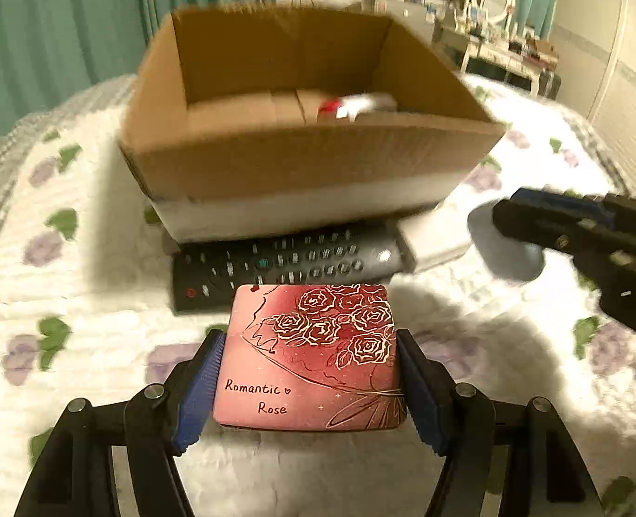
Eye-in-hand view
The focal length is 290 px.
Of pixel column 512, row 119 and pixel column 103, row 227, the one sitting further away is pixel column 512, row 119.
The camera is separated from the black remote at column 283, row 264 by 17.7cm.
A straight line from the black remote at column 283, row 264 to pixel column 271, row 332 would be 7.1cm long.
